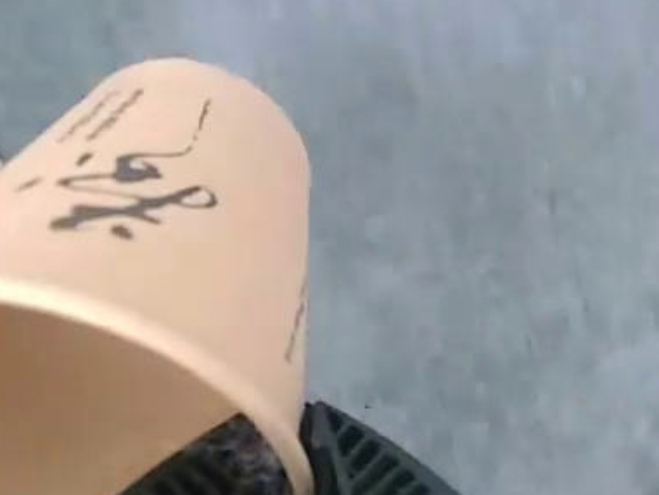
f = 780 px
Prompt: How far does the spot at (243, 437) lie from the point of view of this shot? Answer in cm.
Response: Approximately 12.0 cm

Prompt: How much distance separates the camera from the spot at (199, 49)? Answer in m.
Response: Approximately 0.352 m

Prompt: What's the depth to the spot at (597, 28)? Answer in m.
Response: Approximately 0.378 m

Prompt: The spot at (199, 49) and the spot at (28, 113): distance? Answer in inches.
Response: Approximately 3.1 in

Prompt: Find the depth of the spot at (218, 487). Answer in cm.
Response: Approximately 11.1 cm

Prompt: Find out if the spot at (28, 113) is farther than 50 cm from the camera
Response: No

